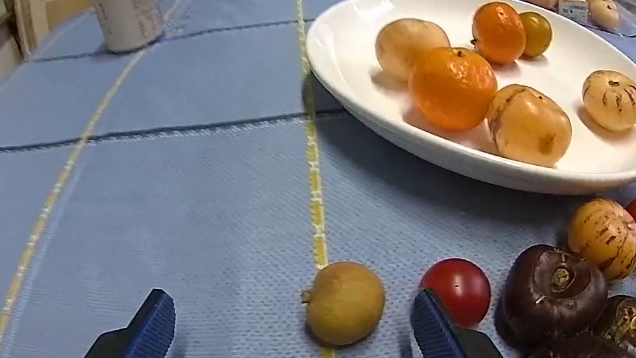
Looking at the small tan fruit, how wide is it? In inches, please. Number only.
1.1

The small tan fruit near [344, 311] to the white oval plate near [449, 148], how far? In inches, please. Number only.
3.0

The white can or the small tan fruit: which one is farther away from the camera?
white can

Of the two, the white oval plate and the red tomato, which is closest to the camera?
red tomato

